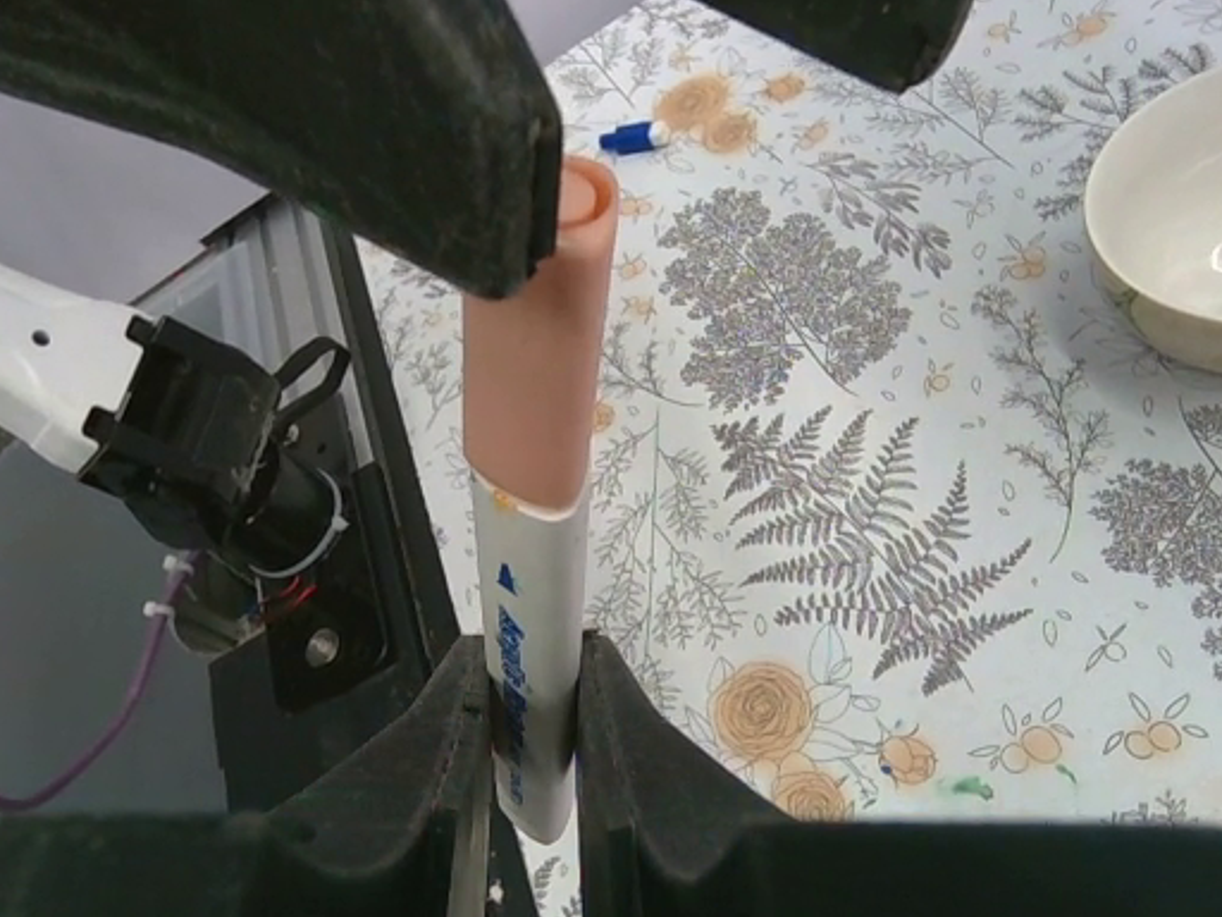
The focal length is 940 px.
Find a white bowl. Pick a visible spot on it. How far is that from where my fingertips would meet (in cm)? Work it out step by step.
Where the fingertips would meet: pixel (538, 657), depth ≈ 14.9 cm
White bowl: pixel (1216, 204), depth ≈ 35.1 cm
Forward = object depth - fingertip depth = 35.1 - 14.9 = 20.2 cm
Right of the fingertips ≈ 25.4 cm
Down from the fingertips ≈ -14.5 cm
Straight-line distance = √(forward² + right² + down²) = √(20.2² + 25.4² + (-14.5)²) = 35.5 cm
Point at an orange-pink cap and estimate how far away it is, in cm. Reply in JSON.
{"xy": [538, 347], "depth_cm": 7.7}
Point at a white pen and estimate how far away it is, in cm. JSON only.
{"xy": [528, 562], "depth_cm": 9.8}
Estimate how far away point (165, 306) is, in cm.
70.5
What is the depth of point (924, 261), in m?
0.426
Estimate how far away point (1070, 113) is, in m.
0.427
